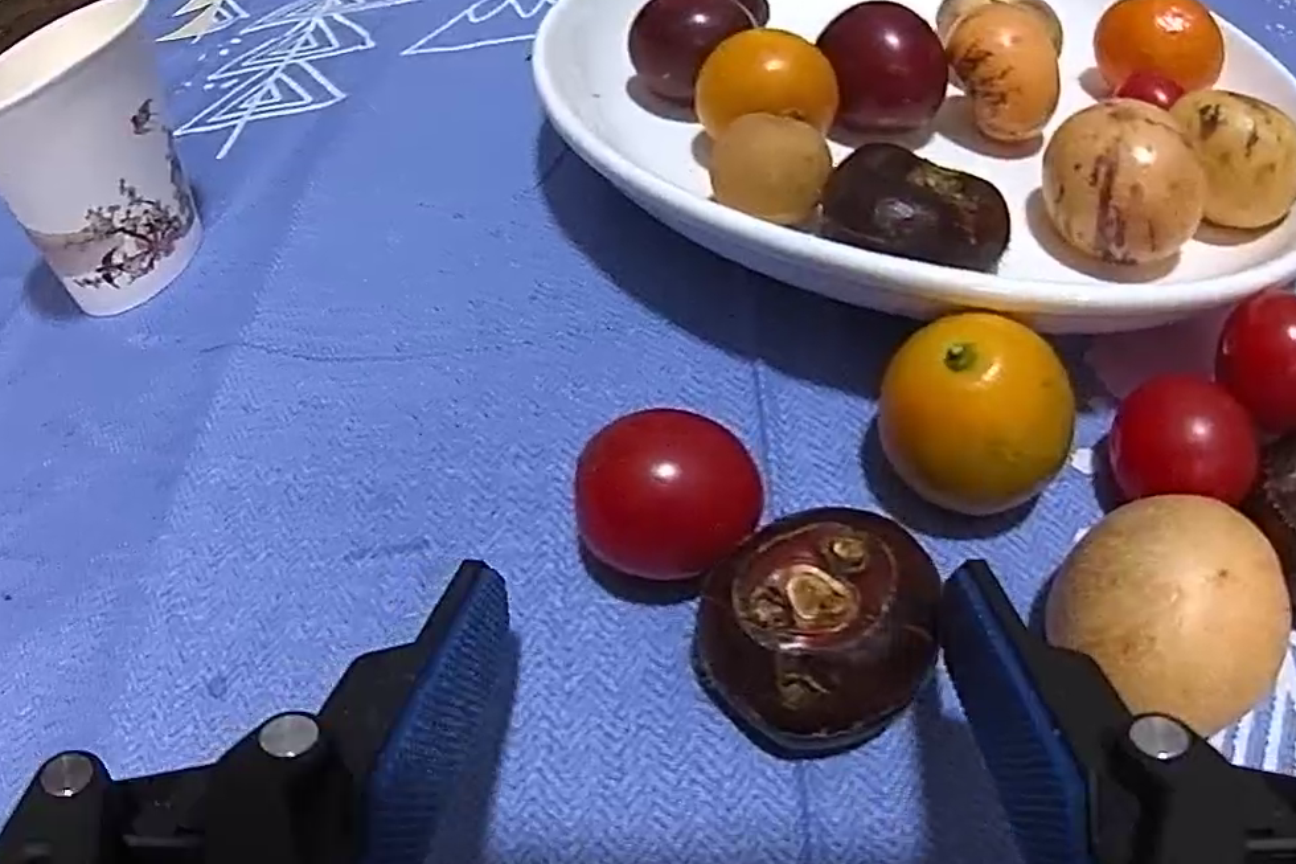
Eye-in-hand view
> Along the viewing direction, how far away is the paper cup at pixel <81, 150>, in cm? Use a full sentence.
From the lens, the paper cup at pixel <81, 150> is about 16.5 centimetres away.
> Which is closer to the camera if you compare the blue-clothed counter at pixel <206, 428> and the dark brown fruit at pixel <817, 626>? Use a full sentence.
In the depth comparison of the blue-clothed counter at pixel <206, 428> and the dark brown fruit at pixel <817, 626>, the closer one is the dark brown fruit.
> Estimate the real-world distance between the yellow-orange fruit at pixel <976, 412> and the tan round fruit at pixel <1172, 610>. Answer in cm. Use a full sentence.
Measured in 3D, the distance from the yellow-orange fruit at pixel <976, 412> to the tan round fruit at pixel <1172, 610> is 4.7 centimetres.
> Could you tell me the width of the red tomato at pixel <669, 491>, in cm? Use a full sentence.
To grasp the red tomato at pixel <669, 491>, the gripper must open about 3.2 centimetres.
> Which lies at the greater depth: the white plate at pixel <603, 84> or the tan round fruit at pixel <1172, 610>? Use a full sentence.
Comparing the tan round fruit at pixel <1172, 610> and the white plate at pixel <603, 84>, the more distant object is the white plate.
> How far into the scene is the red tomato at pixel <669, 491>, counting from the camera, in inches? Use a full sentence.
In this image, the depth of the red tomato at pixel <669, 491> is roughly 5.1 inches.
